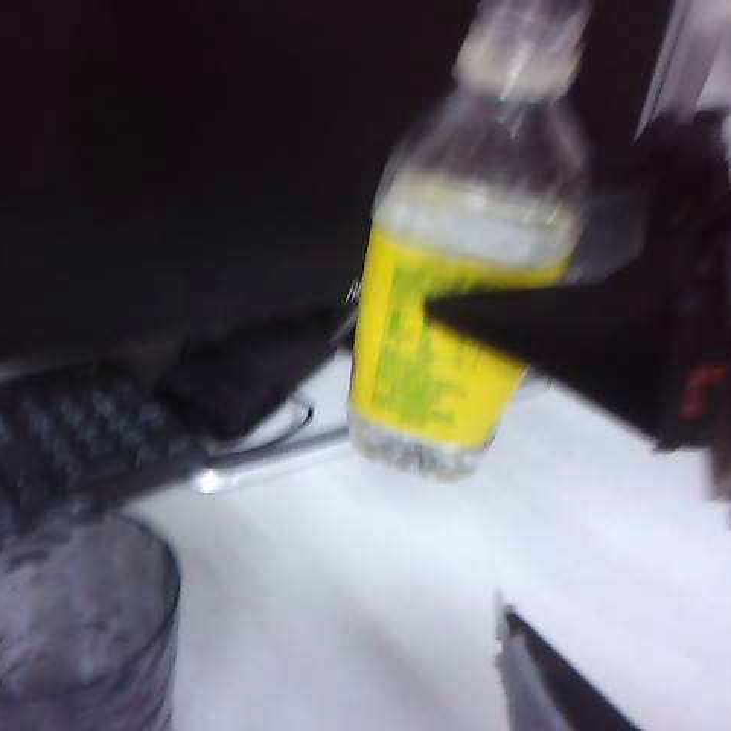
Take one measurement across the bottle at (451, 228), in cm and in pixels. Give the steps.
Physical span ≈ 6.2 cm
Edges: (373, 215), (571, 249)
Apparent span = √((571 - 373)² + (249 - 215)²) = 201 px
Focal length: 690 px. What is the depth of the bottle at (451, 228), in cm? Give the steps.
Depth = focal length · physical span / apparent span = 690 · 6.2 / 201 = 21.3 cm
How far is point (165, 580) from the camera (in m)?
0.234
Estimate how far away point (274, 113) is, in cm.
36.2
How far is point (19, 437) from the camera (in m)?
0.389
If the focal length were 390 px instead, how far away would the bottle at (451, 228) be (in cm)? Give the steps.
Depth = focal length · physical span / apparent span = 390 · 6.2 / 201 = 12.0 cm
